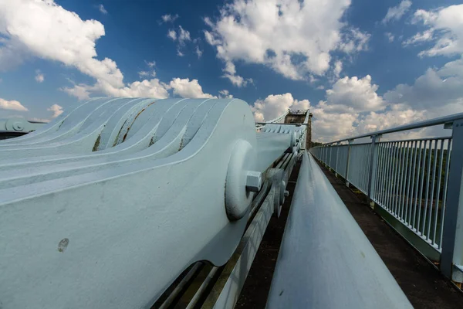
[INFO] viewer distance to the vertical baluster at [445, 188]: 233 centimeters.
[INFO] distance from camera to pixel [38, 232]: 96 centimeters.
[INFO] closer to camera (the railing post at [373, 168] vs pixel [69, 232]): Pixel [69, 232].
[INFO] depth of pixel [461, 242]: 210 centimeters.
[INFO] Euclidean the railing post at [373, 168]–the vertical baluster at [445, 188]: 183 centimeters.
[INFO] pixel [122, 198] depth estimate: 115 centimeters.
